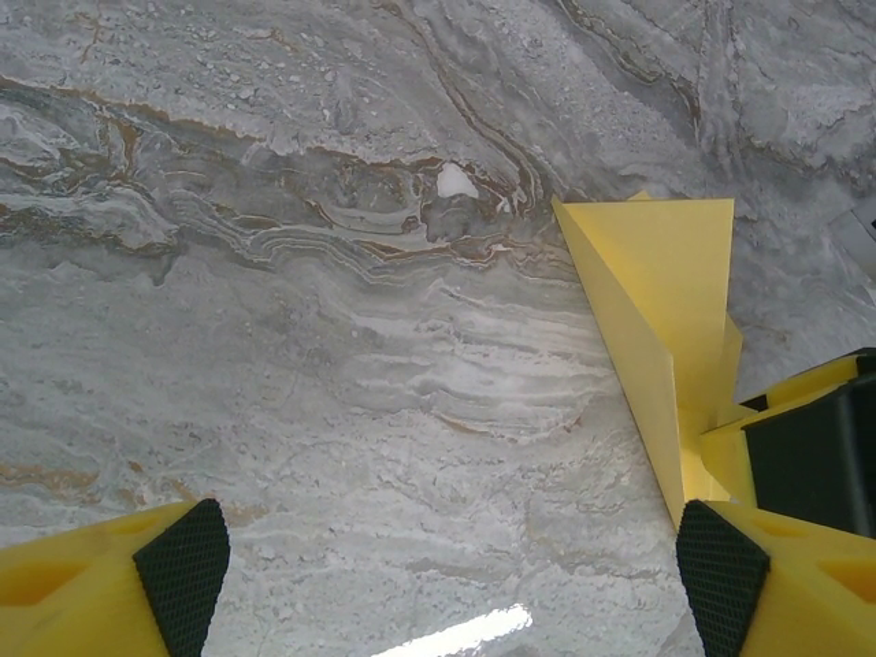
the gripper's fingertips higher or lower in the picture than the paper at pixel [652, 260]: lower
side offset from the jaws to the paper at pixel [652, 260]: 10.2 cm to the right
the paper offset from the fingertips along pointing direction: 19.3 cm
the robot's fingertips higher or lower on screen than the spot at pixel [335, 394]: lower
